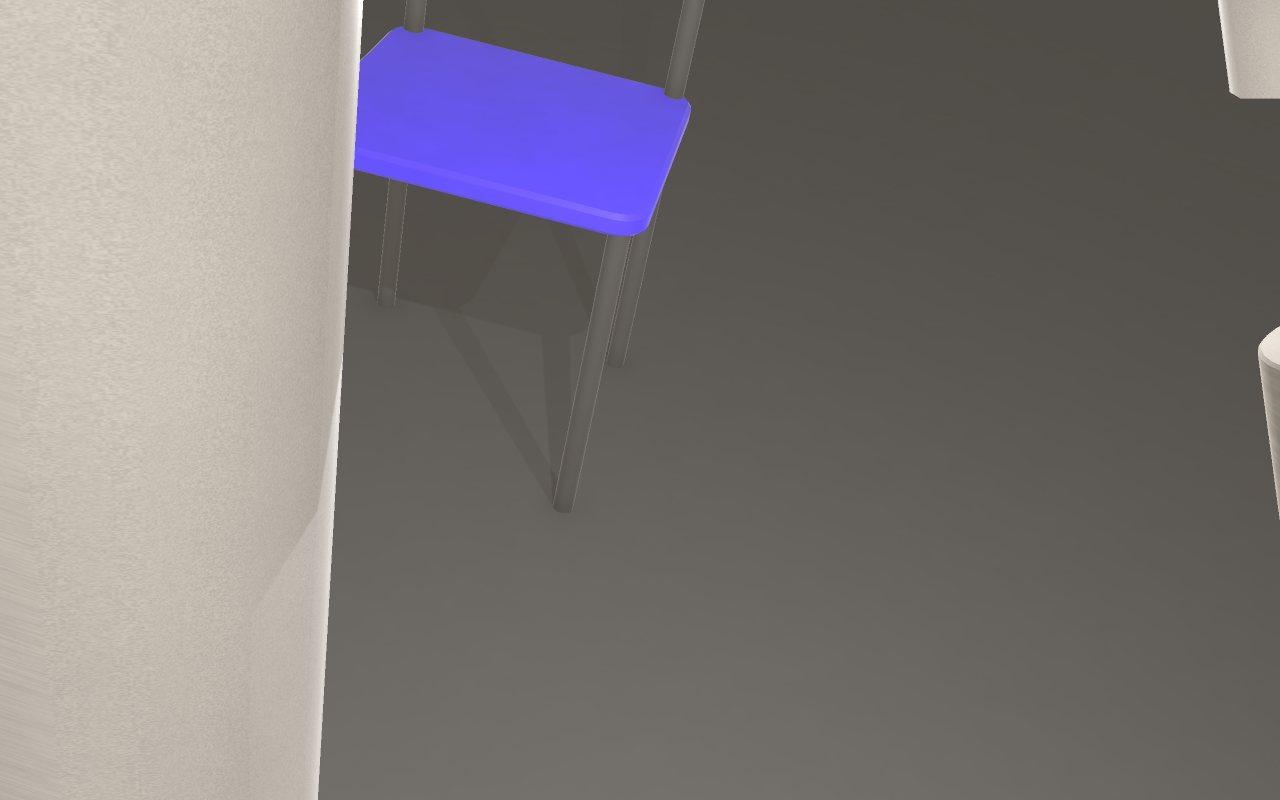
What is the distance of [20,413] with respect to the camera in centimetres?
19.1

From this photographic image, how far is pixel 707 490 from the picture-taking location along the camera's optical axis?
6.488 feet

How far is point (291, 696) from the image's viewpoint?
0.257 meters

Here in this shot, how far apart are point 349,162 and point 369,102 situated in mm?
1583

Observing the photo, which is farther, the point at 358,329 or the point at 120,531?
the point at 358,329

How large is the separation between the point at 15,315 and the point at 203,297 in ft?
0.078

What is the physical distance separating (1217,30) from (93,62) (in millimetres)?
4823

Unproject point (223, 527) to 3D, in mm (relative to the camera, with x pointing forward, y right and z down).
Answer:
(216, -65, 20)

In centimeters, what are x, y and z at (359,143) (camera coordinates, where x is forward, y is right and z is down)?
(163.6, -33.2, -30.4)

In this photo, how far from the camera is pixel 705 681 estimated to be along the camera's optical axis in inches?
65.82

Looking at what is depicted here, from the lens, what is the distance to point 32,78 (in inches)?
6.45

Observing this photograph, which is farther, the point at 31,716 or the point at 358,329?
the point at 358,329

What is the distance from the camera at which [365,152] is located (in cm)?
162.7

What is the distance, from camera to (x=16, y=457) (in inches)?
7.70

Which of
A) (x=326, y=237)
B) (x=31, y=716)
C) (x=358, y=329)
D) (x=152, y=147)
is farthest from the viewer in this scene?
(x=358, y=329)

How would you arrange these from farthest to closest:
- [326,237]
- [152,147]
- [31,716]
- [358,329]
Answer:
[358,329], [31,716], [326,237], [152,147]

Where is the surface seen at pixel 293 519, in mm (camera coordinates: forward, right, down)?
(231, -58, 20)

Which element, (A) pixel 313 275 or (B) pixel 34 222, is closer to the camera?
(B) pixel 34 222

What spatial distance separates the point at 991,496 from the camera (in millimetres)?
2100

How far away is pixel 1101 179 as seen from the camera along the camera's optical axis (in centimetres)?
322.0

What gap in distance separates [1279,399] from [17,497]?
338mm

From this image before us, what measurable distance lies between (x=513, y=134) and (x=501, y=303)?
0.574m
